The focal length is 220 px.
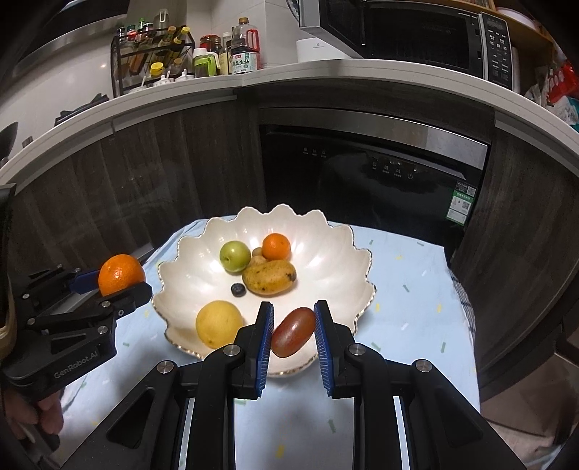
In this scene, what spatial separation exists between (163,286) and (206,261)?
0.095 m

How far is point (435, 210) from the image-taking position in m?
0.389

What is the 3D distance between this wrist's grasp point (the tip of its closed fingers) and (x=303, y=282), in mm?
199

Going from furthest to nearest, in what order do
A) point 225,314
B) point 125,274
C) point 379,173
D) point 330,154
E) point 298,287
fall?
point 330,154
point 379,173
point 298,287
point 225,314
point 125,274

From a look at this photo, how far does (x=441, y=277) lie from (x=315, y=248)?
0.712 ft

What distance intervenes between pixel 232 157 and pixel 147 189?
275 mm

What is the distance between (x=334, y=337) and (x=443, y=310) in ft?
0.895

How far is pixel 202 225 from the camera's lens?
459mm

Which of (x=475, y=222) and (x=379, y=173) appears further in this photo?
(x=379, y=173)

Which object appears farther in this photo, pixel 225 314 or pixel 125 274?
pixel 225 314

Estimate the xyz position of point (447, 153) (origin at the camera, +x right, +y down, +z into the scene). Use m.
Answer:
(0.286, -0.178, 0.311)

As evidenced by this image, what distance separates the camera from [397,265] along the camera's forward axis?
346mm

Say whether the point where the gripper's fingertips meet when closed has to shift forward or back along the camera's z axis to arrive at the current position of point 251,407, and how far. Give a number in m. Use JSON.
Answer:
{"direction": "forward", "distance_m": 0.064}

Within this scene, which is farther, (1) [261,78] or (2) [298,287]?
(1) [261,78]

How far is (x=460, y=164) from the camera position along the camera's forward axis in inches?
12.01

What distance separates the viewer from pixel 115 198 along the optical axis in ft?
1.292

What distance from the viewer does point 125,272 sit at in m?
0.136

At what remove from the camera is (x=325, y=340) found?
0.268ft

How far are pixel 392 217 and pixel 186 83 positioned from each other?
0.592 metres

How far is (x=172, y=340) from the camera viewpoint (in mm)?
186

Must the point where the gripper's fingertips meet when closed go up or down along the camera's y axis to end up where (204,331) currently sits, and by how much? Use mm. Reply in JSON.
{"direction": "down", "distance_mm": 52}

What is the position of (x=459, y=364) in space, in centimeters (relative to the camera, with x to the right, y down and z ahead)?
(20.9, 14.5, 19.2)

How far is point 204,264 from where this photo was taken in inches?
13.23

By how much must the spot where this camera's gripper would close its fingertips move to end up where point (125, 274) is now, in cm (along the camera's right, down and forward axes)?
(-12.9, -1.7, 0.7)

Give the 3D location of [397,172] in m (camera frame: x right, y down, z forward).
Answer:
(0.218, -0.159, 0.406)

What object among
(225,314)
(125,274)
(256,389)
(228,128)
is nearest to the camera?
(256,389)

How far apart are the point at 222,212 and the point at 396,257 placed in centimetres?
53.0
